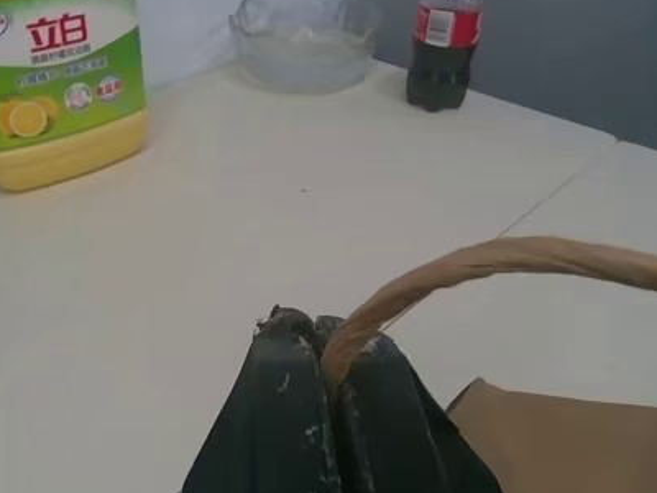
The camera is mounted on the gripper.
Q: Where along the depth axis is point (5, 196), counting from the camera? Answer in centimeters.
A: Approximately 49 centimeters.
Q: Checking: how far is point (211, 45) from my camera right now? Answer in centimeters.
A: Depth: 72 centimeters.
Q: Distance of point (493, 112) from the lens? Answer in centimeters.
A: Its depth is about 67 centimeters.
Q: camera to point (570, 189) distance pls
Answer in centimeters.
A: Somewhere near 55 centimeters.
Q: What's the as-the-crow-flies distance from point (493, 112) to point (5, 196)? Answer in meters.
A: The distance is about 0.46 meters.
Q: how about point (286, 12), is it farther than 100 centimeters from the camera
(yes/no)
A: No
